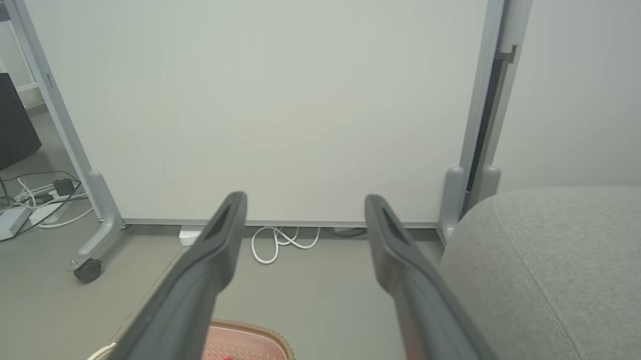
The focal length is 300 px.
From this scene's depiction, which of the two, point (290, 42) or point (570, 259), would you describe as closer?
point (570, 259)

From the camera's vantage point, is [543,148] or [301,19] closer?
[301,19]

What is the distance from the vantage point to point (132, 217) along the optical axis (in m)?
0.88

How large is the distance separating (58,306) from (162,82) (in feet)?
2.04

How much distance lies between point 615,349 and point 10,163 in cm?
237.3

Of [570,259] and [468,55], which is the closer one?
[570,259]

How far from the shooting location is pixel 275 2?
57.7 cm

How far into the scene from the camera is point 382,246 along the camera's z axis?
0.08 m

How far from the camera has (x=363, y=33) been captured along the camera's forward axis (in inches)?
23.36

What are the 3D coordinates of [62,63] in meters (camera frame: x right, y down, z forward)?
(-0.613, -0.279, 0.664)

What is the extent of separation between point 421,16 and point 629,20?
0.39m

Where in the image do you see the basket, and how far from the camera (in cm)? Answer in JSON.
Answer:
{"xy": [262, 337], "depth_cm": 44.9}

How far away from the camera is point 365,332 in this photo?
0.61 m

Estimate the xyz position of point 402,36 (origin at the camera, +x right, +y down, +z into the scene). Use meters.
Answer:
(0.159, -0.282, 0.590)

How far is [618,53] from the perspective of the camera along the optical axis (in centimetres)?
56.9

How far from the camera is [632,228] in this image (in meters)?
0.31

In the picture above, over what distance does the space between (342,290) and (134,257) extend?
0.62 meters

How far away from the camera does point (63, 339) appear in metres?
0.61
